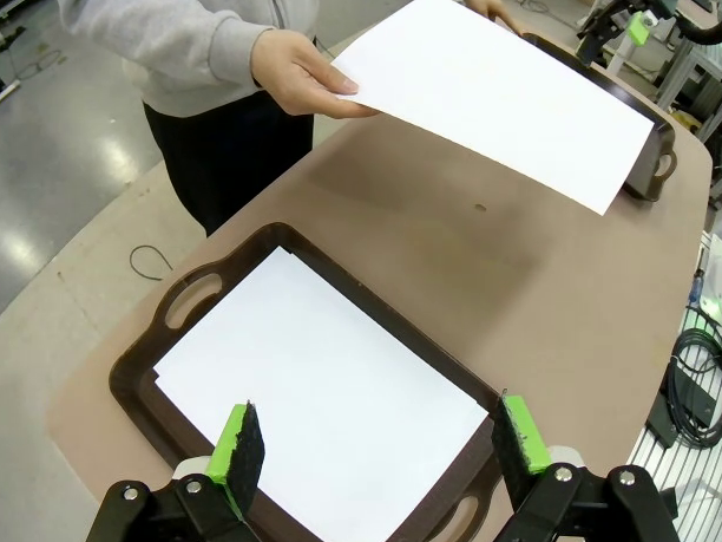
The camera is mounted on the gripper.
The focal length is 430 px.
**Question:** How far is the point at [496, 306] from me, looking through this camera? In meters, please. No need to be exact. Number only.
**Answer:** 0.51

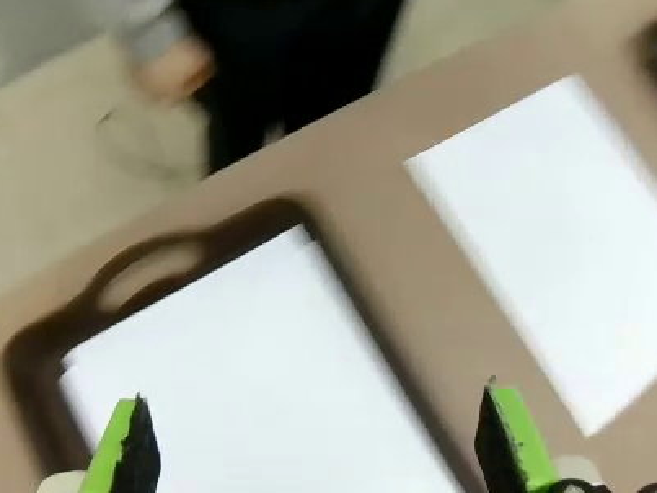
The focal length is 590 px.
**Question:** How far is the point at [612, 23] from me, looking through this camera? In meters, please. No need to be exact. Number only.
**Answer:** 0.61

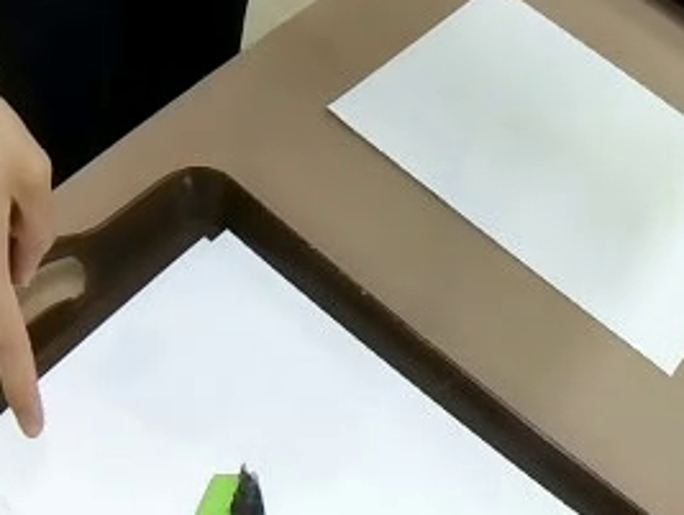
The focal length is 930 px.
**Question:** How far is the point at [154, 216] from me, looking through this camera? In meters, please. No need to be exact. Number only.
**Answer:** 0.56

